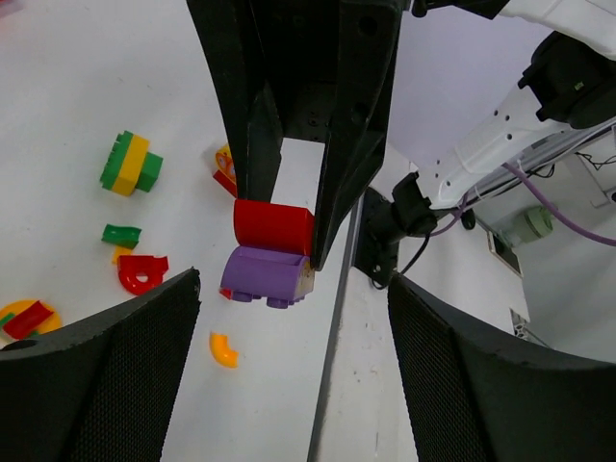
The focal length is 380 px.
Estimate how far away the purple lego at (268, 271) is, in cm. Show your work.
Physical span ≈ 1.9 cm
Opposite edges: (265, 296), (272, 251)
Span in pixels = sqrt((272 - 265)^2 + (296 - 251)^2) = 46 px
Distance from the camera = focal length * physical span / span in pixels = 380 * 1.9 / 46 = 15.7 cm
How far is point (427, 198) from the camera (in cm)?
55.2
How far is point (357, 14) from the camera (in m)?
0.131
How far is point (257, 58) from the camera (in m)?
0.168
